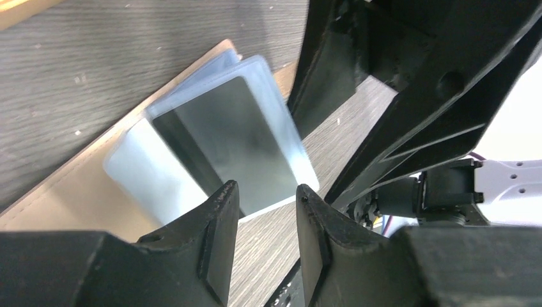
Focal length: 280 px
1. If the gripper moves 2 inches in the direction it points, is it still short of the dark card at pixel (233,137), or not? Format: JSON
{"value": false}
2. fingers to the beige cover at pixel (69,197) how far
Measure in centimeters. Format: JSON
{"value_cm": 8.9}
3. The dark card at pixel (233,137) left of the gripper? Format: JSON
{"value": true}
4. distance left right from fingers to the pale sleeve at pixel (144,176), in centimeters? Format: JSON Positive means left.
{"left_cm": 6.1}
